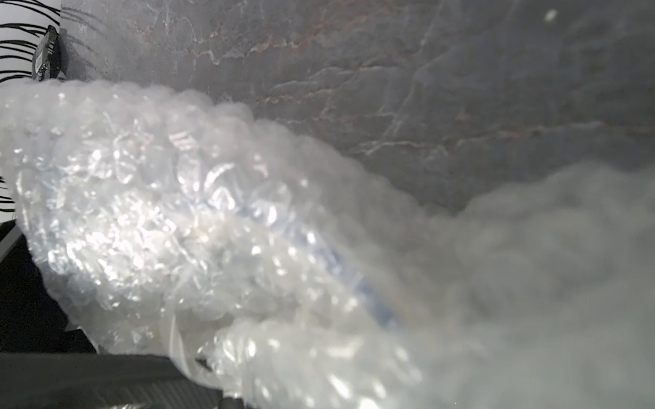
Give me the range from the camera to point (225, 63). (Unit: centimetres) Approximately 16.8 cm.
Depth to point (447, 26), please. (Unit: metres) Approximately 0.107 m.
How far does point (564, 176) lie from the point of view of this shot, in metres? Approximately 0.093 m.
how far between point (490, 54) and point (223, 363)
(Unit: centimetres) Approximately 9.6 cm.
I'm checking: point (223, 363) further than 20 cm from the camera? No.
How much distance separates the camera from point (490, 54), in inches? Approximately 4.0 in.
